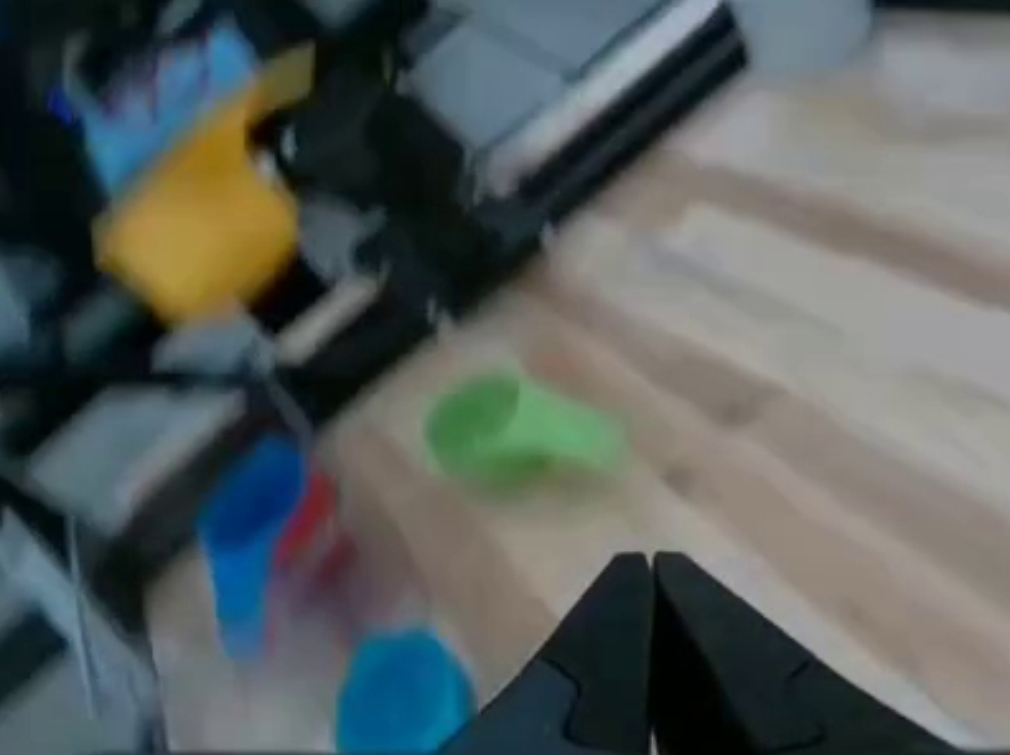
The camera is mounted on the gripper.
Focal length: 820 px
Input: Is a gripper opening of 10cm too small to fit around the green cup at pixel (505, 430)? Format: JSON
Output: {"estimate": false}
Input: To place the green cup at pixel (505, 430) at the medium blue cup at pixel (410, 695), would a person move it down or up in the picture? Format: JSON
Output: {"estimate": "down"}
